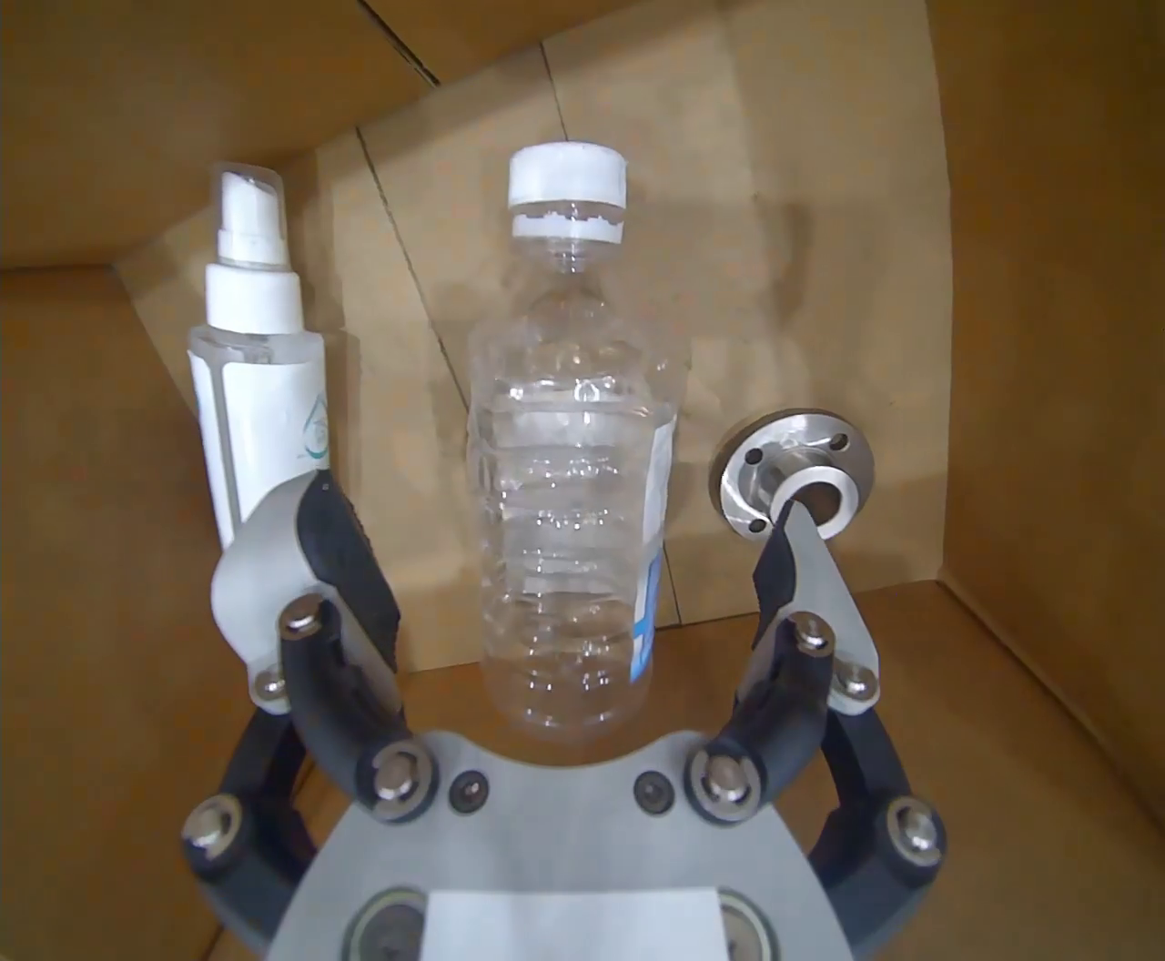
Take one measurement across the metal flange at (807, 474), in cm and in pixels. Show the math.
Physical size ≈ 6.1 cm
Opposite edges: (711, 472), (873, 476)
Size in the image = √((873 - 711)² + (476 - 472)²) = 162 px
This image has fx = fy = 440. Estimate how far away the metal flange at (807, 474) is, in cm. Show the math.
Depth = focal length × physical size / size in the image = 440 × 6.1 / 162 = 16.6 cm
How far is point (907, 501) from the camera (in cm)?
17.0
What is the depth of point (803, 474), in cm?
15.6
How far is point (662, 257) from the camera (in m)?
0.143
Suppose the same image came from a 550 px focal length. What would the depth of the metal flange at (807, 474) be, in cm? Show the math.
Depth = focal length × physical size / size in the image = 550 × 6.1 / 162 = 20.7 cm
